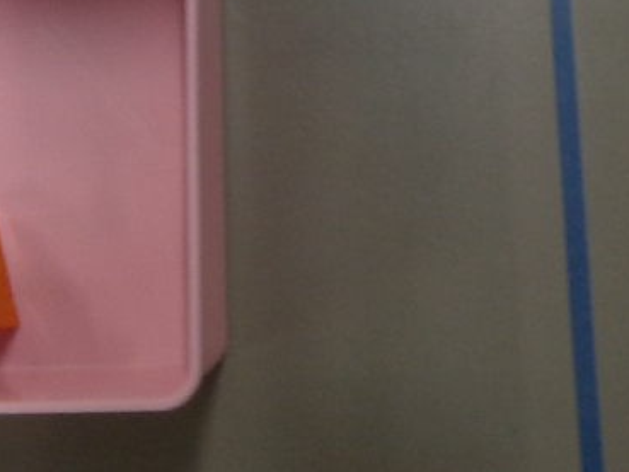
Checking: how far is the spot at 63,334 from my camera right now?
39.2 cm.

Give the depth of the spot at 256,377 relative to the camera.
38.4 cm.

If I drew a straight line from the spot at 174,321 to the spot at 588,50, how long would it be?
24.2 cm.

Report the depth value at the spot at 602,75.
38.6 cm.

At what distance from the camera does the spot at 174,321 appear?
38.8 cm.

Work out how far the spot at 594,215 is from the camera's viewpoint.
38.0 cm.

